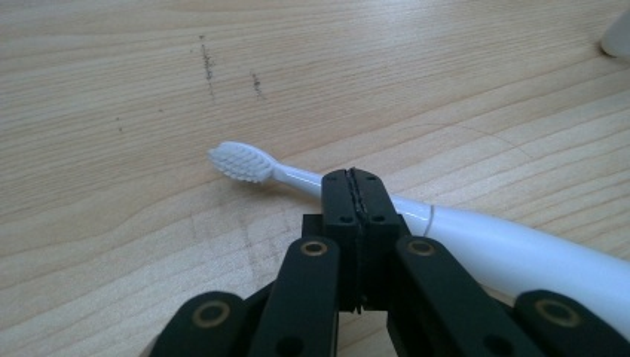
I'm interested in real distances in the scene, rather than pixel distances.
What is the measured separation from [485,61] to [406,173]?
0.252 ft

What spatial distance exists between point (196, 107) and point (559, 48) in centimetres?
18.3

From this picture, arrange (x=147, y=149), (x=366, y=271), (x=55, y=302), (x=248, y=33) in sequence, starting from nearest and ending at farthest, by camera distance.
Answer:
(x=366, y=271)
(x=55, y=302)
(x=147, y=149)
(x=248, y=33)

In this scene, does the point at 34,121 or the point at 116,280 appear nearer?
the point at 116,280

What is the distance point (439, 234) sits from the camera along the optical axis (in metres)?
0.10

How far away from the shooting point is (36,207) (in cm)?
12.6

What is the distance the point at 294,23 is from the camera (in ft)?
0.55

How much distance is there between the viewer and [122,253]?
0.12m

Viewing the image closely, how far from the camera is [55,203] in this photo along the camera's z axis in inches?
5.00

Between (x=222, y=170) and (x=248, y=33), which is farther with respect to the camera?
(x=248, y=33)

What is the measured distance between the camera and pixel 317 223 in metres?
0.09

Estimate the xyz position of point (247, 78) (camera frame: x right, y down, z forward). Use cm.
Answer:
(-3.2, -4.8, 15.2)

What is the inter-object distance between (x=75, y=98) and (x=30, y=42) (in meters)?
0.05

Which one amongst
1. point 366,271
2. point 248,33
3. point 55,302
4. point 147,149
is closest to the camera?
point 366,271

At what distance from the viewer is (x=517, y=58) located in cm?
16.1

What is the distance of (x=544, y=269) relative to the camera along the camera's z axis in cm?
8.8

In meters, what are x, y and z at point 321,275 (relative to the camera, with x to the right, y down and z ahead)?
(0.001, 0.019, 0.063)

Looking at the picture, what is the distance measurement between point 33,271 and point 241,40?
13.0cm

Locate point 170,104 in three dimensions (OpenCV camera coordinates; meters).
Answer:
(-0.066, -0.033, 0.146)

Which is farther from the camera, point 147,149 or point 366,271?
point 147,149

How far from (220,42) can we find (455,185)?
13.0 cm

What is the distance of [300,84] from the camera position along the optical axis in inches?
5.96

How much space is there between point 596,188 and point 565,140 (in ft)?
0.08
